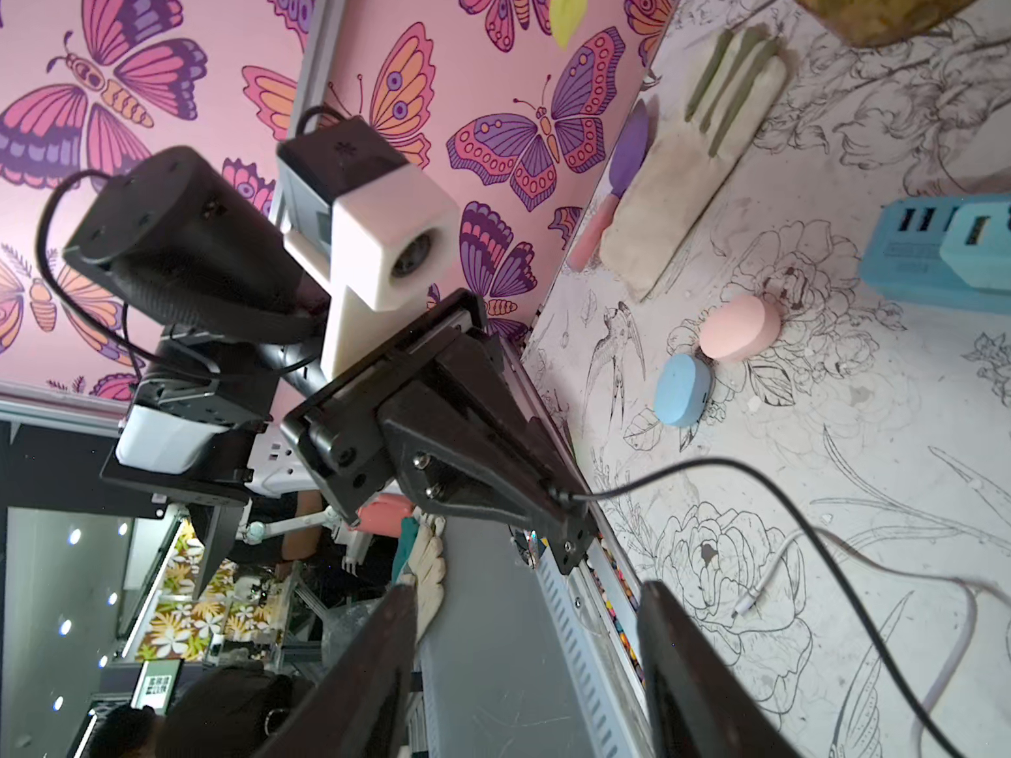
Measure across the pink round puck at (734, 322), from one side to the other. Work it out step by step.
Real span: about 4.4 cm
Edge pixels: (724, 304), (754, 355)
Span in pixels = sqrt((754 - 724)^2 + (355 - 304)^2) = 59 px
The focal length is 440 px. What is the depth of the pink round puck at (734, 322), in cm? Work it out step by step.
Depth = focal length * real span / span in pixels = 440 * 4.4 / 59 = 32.8 cm
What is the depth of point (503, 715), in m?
0.526
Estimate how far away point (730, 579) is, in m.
0.323
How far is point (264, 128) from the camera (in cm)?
57.9
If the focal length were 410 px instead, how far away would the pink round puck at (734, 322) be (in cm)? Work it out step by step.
Depth = focal length * real span / span in pixels = 410 * 4.4 / 59 = 30.6 cm
